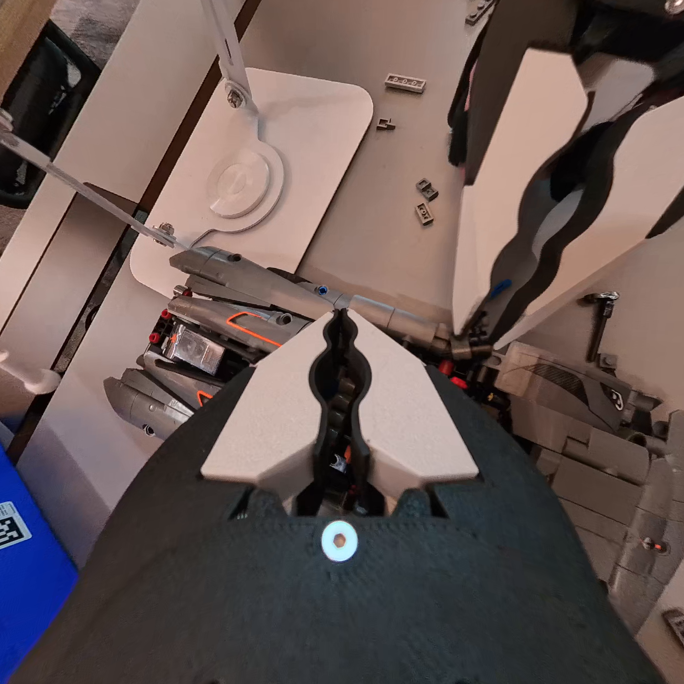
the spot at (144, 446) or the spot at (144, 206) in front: spot at (144, 446)
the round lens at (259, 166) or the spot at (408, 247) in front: spot at (408, 247)
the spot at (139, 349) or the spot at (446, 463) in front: spot at (446, 463)
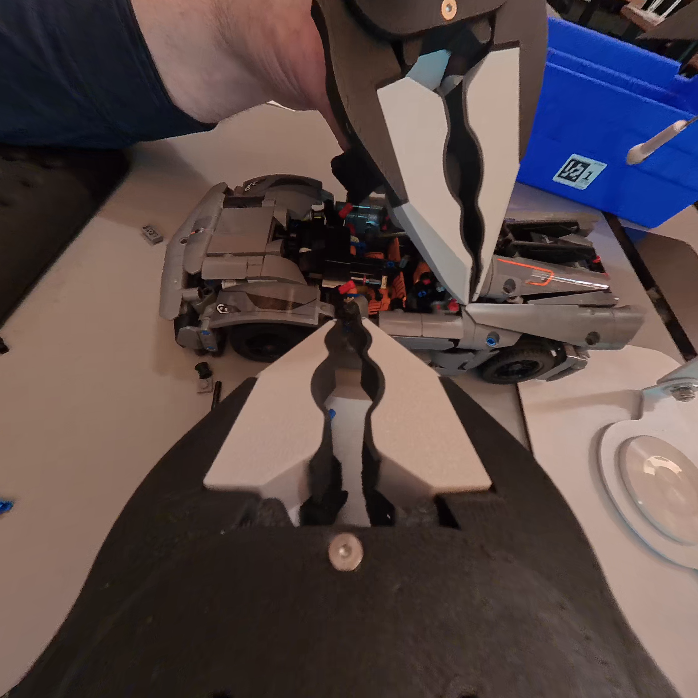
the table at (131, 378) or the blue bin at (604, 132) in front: table
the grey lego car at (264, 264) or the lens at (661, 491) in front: grey lego car
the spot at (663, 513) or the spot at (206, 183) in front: spot at (663, 513)
